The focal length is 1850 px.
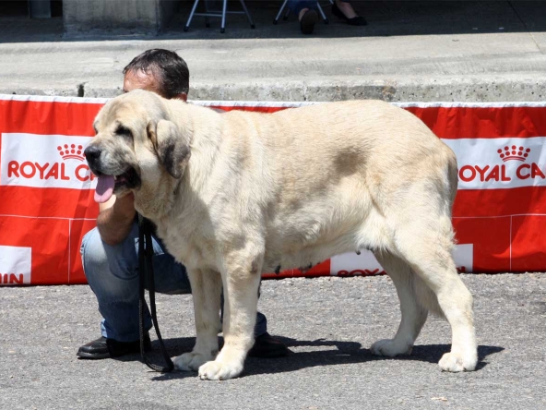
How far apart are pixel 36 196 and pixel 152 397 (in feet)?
16.1

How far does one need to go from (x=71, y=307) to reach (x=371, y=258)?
100.0 inches

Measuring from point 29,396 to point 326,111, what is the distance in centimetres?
232

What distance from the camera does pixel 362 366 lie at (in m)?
10.0

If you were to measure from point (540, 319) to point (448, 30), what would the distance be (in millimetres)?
11394

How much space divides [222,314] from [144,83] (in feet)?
4.57

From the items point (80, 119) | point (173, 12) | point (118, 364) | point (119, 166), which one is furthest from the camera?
point (173, 12)

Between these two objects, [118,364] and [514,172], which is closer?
[118,364]

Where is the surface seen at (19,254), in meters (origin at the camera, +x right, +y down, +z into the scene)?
(-1.87, 0.36, 13.68)

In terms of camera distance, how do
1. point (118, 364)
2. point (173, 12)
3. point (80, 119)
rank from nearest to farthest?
1. point (118, 364)
2. point (80, 119)
3. point (173, 12)

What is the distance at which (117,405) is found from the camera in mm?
8648

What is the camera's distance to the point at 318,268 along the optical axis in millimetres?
14070

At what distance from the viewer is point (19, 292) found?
13491mm

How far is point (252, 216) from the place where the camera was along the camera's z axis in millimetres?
9414

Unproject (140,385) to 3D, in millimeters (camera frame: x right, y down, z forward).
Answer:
(-668, 910, 9343)

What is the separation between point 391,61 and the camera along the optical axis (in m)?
19.8

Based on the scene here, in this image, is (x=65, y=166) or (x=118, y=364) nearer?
(x=118, y=364)

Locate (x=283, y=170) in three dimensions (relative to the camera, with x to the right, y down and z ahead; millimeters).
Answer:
(55, -181, 9680)

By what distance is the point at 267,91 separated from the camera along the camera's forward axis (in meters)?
15.8

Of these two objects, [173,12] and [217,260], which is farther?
[173,12]

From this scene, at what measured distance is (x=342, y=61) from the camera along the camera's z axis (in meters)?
19.8

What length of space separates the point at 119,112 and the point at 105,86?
23.1 ft

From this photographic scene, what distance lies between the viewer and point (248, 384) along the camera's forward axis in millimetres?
9336
